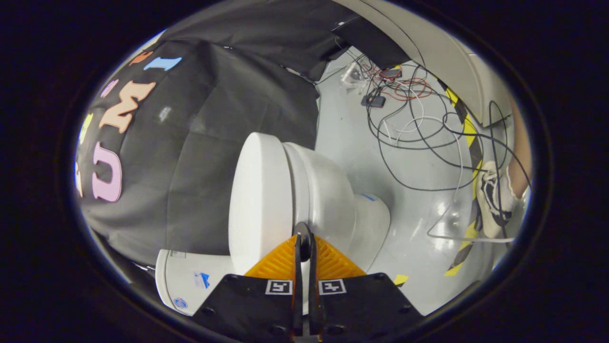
Between the spot at pixel (254, 67) and the spot at pixel (211, 253), the object deeper in the scene is the spot at pixel (254, 67).
Relative to the camera, the floor located at (347, 138) sits at a depth of 61.4 cm.
The vector from the spot at pixel (335, 287) to the floor located at (347, 138) has a length of 62.7 cm.
The depth offset of the spot at pixel (224, 76) relative to the spot at pixel (335, 287) is 53.6 cm.
The distance from the spot at pixel (174, 176) to the spot at pixel (211, 253) is 44.4 cm.
A string stretched from the spot at pixel (224, 76) to the spot at pixel (254, 67) would measure 20.0 cm.
The camera is separated from the spot at pixel (188, 221) by 51.9 cm.
The picture puts the spot at pixel (174, 176) at a depth of 49.4 cm.
